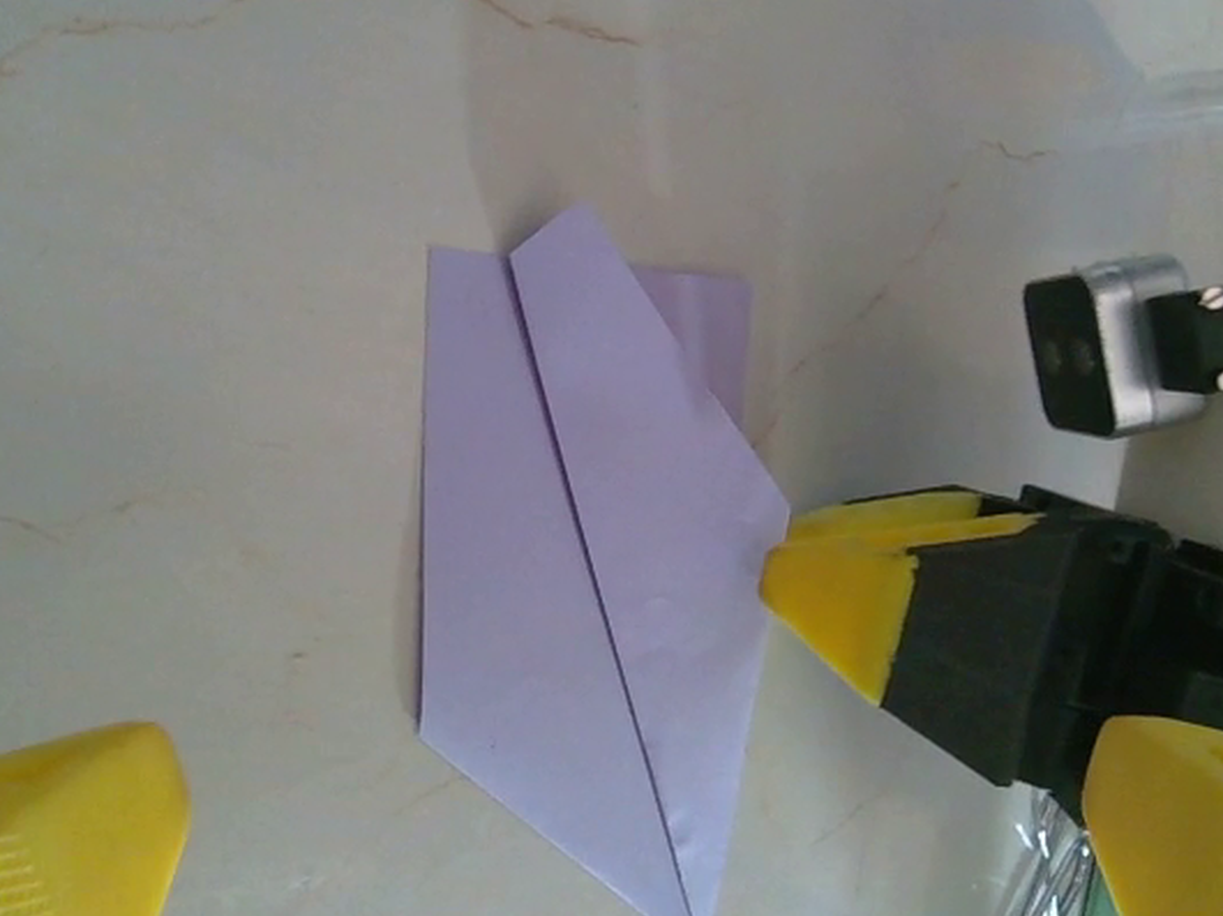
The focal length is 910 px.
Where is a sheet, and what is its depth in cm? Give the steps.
Position in the image: (571, 640)
Edge pixels: (596, 873), (610, 241)
Span in pixels = √((610 − 596)² + (873 − 241)²) = 632 px
Physical span ≈ 15.8 cm
Depth = focal length × physical span / span in pixels = 910 × 15.8 / 632 = 22.8 cm
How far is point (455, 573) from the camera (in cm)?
18.9
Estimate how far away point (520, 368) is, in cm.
19.4
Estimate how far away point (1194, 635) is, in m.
0.19
